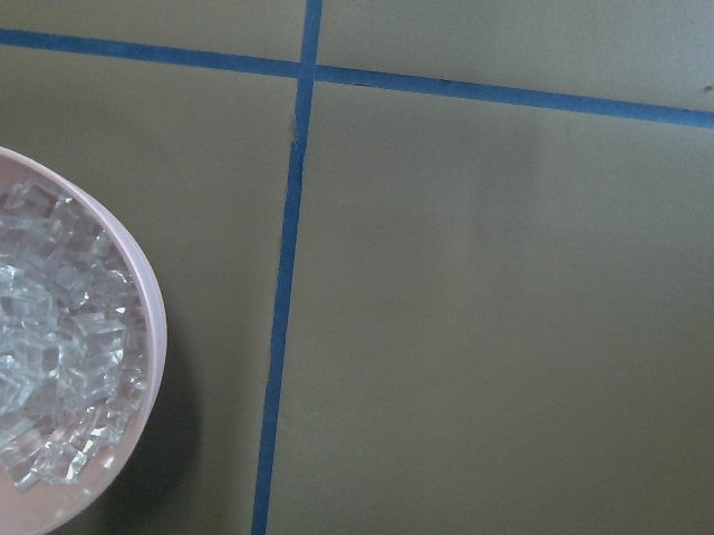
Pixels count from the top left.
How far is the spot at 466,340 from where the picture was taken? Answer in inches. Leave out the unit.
13.6

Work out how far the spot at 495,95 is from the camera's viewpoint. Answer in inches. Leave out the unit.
13.1

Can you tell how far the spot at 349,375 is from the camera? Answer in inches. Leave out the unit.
13.6

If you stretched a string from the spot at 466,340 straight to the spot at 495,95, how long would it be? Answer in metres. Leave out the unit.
0.162

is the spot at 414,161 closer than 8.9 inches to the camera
No

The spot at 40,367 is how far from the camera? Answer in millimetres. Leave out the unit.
284

